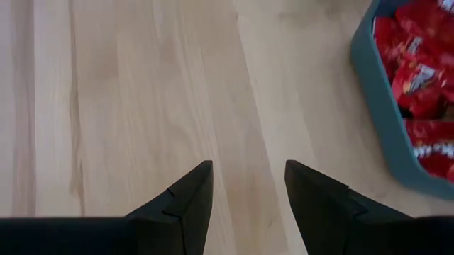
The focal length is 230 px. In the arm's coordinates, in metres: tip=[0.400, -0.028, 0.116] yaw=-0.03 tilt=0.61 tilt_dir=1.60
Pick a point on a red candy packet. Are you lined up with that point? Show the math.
Red candy packet: at (430, 133)
Where the gripper would land, going straight down: (245, 177)
Offset right in the picture: about 0.167 m
Offset up in the picture: about 0.037 m
Picture right, in the arm's axes = (cos(yaw), sin(yaw)) = (cos(-0.03), sin(-0.03)) = (1.000, -0.030)
Picture up, in the arm's axes = (-sin(yaw), cos(yaw)) = (0.030, 1.000)
Move = offset right * picture right + offset up * picture up = 0.167 * (1.000, -0.030) + 0.037 * (0.030, 1.000) = (0.168, 0.032) m
Target = tip + move = (0.400, -0.028) + (0.168, 0.032) = (0.568, 0.004) m
Distance to move = sqrt(0.168^2 + 0.032^2) = 0.171 m
Lined up (within 0.02 m)? 0.171 >= 0.02, so no
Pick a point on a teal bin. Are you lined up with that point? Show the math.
Teal bin: at (407, 170)
Where the gripper would land, going straight down: (245, 177)
Offset right in the picture: about 0.135 m
Offset up in the picture: about 0.004 m
Picture right, in the arm's axes = (cos(yaw), sin(yaw)) = (cos(-0.03), sin(-0.03)) = (1.000, -0.030)
Picture up, in the arm's axes = (-sin(yaw), cos(yaw)) = (0.030, 1.000)
Move = offset right * picture right + offset up * picture up = 0.135 * (1.000, -0.030) + 0.004 * (0.030, 1.000) = (0.135, 0.000) m
Target = tip + move = (0.400, -0.028) + (0.135, 0.000) = (0.535, -0.028) m
Distance to move = sqrt(0.135^2 + 0.000^2) = 0.135 m
Lined up (within 0.02 m)? 0.135 >= 0.02, so no
